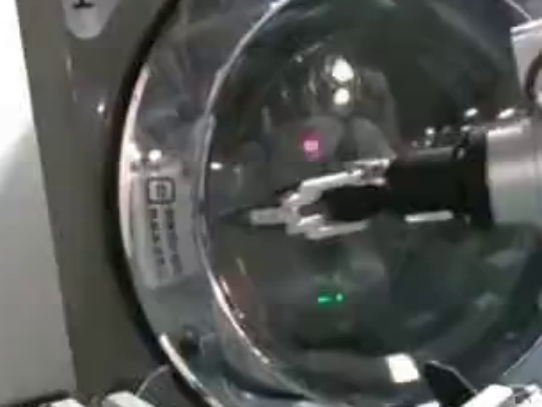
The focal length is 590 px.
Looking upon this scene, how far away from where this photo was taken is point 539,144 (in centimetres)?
36.6

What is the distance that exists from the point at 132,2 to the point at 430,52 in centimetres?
29.9

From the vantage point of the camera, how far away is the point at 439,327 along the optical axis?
65.1 cm

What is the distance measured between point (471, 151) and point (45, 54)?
0.39 metres

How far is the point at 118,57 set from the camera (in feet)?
1.81

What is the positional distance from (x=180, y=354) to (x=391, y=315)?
10.28 inches

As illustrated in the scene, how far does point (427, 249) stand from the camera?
2.150 ft

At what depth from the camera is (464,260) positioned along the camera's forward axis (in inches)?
25.69

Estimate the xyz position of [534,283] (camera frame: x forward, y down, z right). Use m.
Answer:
(0.641, 0.089, 0.291)

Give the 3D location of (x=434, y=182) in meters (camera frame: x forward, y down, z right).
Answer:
(0.419, -0.015, 0.117)

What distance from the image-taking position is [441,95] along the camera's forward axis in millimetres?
628

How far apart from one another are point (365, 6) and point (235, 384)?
1.239 feet

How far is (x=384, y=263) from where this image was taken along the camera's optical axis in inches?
25.86

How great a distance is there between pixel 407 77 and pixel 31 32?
1.226 feet

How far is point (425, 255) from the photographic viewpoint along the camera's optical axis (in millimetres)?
656

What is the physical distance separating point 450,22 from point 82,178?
38.7 centimetres

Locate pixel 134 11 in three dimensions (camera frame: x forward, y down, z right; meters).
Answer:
(0.552, -0.176, -0.126)

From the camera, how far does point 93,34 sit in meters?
0.55
